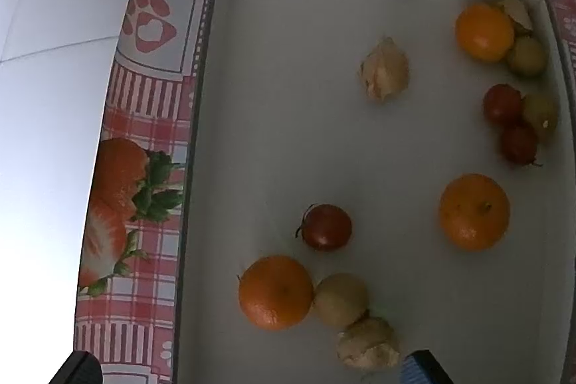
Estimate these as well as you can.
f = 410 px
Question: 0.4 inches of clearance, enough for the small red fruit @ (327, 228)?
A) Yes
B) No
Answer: B)

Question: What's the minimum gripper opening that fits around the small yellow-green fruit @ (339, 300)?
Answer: 1.1 inches

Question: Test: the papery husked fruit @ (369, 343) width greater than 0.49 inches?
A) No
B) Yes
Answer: B)

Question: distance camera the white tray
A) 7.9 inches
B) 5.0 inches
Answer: A)

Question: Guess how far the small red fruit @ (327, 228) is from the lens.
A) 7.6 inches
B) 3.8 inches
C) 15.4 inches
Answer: A)

